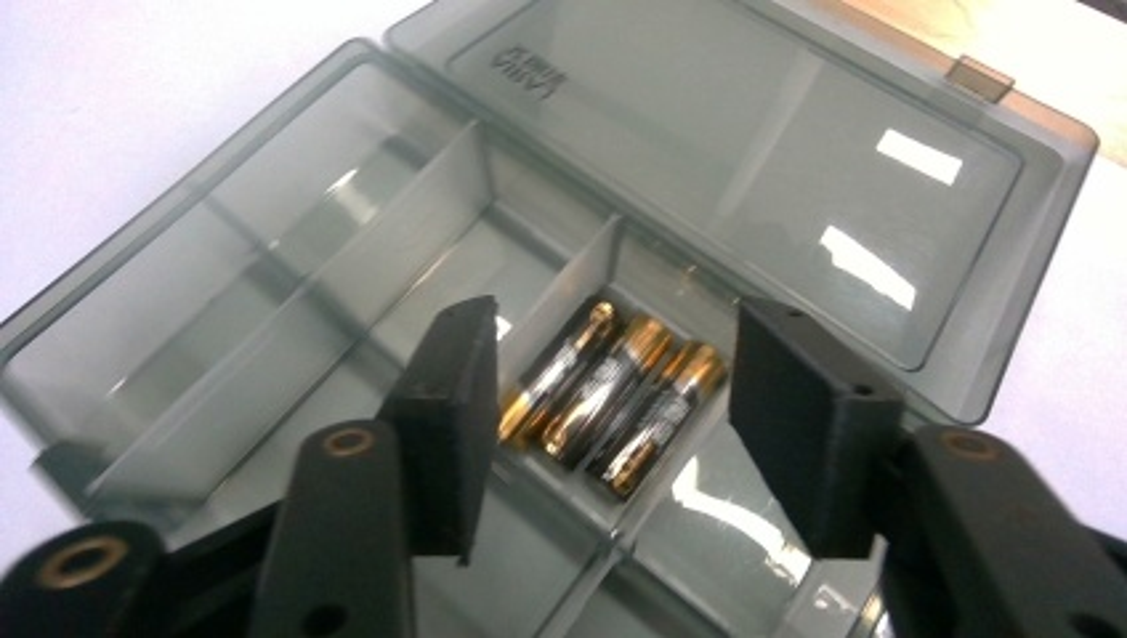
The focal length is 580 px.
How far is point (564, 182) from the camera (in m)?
0.16
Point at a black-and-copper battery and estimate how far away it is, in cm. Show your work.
Pixel: (586, 410)
Edge pixels: (552, 452), (657, 321)
Size in the image = √((657 − 552)² + (452 − 321)²) = 168 px
True size ≈ 4.7 cm
Depth = focal length × true size ÷ size in the image = 580 × 4.7 ÷ 168 = 16.2 cm
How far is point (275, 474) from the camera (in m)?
0.16
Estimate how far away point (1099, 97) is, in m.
0.20
